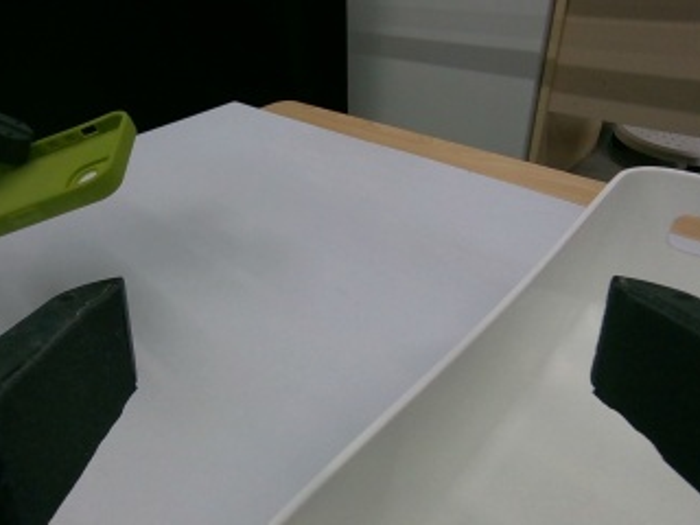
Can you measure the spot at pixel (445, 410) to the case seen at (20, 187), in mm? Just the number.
275
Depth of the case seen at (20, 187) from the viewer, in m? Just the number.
0.275
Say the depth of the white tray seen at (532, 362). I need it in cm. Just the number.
24.5
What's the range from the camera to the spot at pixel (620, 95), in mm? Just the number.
1327
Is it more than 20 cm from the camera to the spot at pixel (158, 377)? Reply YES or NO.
YES.
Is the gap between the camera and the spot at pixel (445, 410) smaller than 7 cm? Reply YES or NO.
NO.
